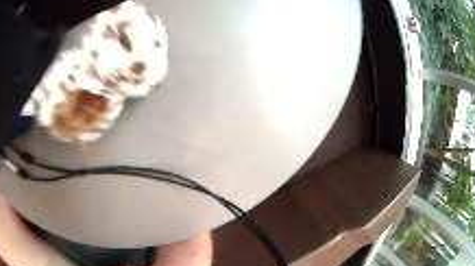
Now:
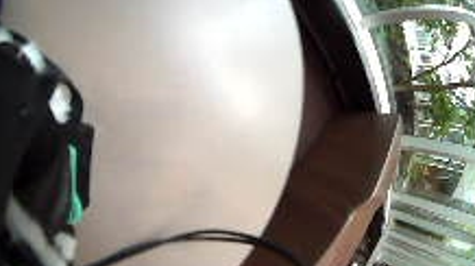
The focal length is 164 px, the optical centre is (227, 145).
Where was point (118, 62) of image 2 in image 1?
[240, 27]
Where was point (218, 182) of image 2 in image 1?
[268, 135]
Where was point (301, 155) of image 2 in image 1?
[318, 166]
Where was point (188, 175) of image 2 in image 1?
[252, 120]
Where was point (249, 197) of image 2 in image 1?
[281, 157]
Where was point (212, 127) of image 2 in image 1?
[280, 96]
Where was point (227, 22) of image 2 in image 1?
[314, 33]
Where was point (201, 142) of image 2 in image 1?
[270, 102]
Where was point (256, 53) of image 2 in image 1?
[324, 61]
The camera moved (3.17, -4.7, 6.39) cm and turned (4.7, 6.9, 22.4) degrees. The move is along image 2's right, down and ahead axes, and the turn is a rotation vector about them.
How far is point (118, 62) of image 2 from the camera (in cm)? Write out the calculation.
Same point in image 1: (240, 27)
Lens distortion: too large to triangulate
Depth ≈ 10.5 cm
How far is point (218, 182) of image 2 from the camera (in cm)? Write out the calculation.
Same point in image 1: (268, 135)
Lens distortion: small
Without the rotation = (268, 135) rotated by (-4.7, -6.9, -22.4) degrees = (244, 137)
Shift in y = 137 − 182 = -45 px
Pixels from centre = 137 − 145 = -8 px
Depth = (focal length × move down − pixels from centre × move ahead) / shift = (164 × (-4.7) − (-8) × 6.39) / (-45) = (-770.8 − (-51.12)) / (-45) = -719.68 / (-45) = 16.0 cm
